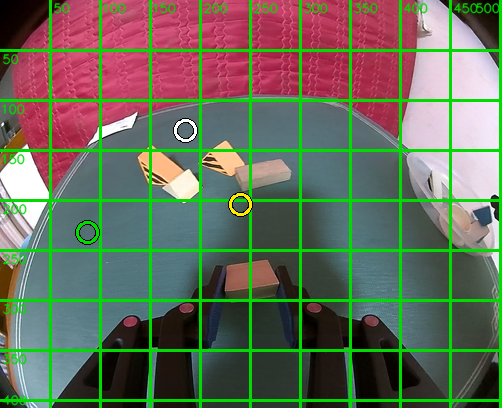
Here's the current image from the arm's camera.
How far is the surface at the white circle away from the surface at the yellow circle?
They're about 23.7cm apart.
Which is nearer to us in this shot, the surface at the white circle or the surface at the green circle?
That would be the surface at the green circle.
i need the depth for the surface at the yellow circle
19.9cm.
